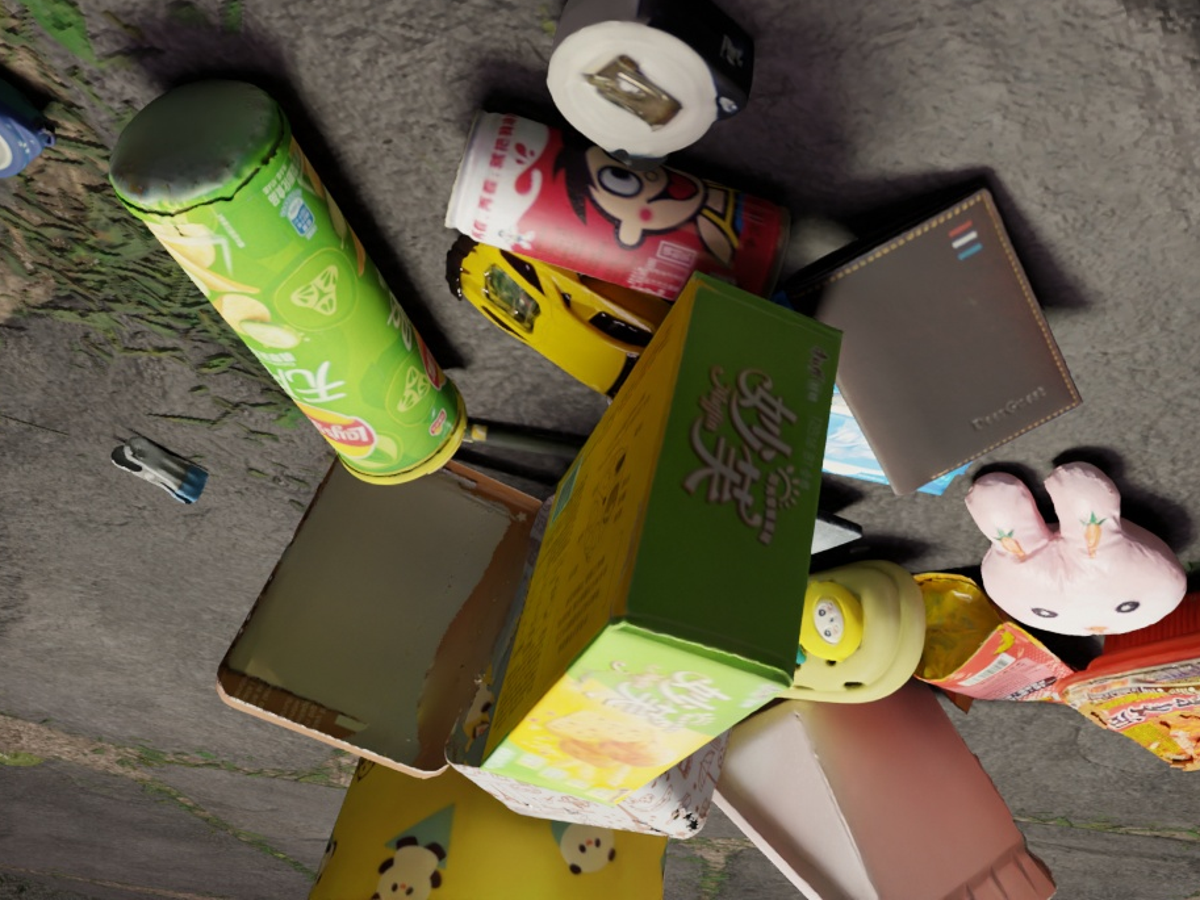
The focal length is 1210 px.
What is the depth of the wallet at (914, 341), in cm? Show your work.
Edges: (851, 244), (951, 477)
True size ≈ 11.2 cm
Size in pixels = √((951 − 851)² + (477 − 244)²) = 254 px
Distance from the camera = focal length × true size ÷ size in pixels = 1210 × 11.2 ÷ 254 = 53.4 cm
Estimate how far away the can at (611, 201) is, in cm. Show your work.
Edges: (458, 166), (778, 272)
True size ≈ 13.9 cm
Size in pixels = √((778 − 458)² + (272 − 166)²) = 337 px
Distance from the camera = focal length × true size ÷ size in pixels = 1210 × 13.9 ÷ 337 = 49.9 cm
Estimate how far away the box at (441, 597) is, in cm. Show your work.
Edges: (275, 564), (726, 740)
True size ≈ 27.4 cm
Size in pixels = √((726 − 275)² + (740 − 564)²) = 484 px
Distance from the camera = focal length × true size ÷ size in pixels = 1210 × 27.4 ÷ 484 = 68.5 cm
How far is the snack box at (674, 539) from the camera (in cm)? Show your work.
Edges: (772, 302), (589, 799)
True size ≈ 22.5 cm
Size in pixels = √((772 − 589)² + (799 − 302)²) = 530 px
Distance from the camera = focal length × true size ÷ size in pixels = 1210 × 22.5 ÷ 530 = 51.4 cm
